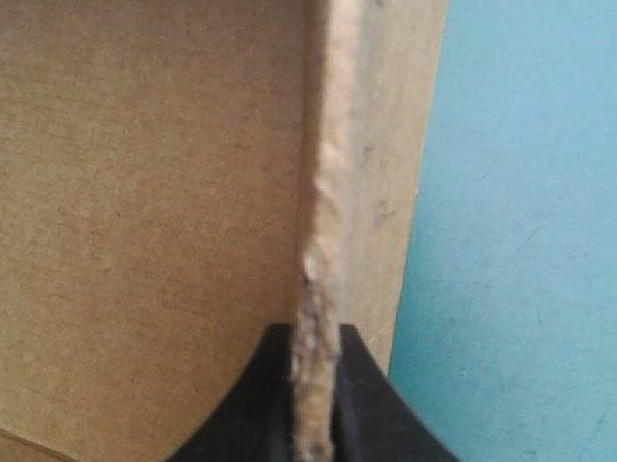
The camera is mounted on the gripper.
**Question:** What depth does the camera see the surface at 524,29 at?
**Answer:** 358 mm

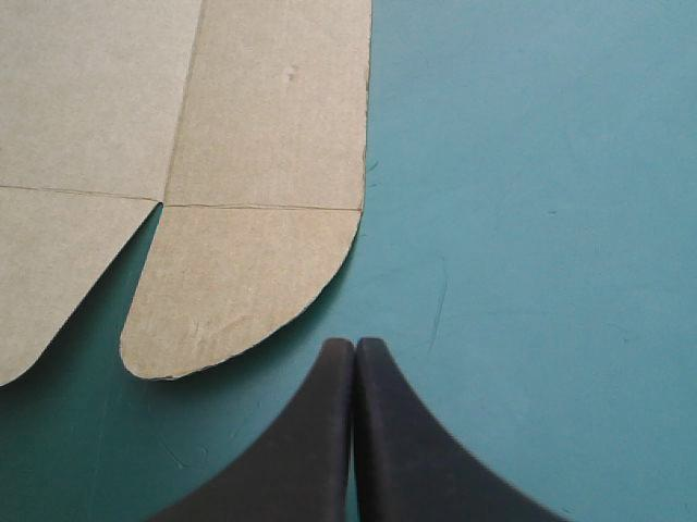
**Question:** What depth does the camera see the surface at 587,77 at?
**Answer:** 270 mm

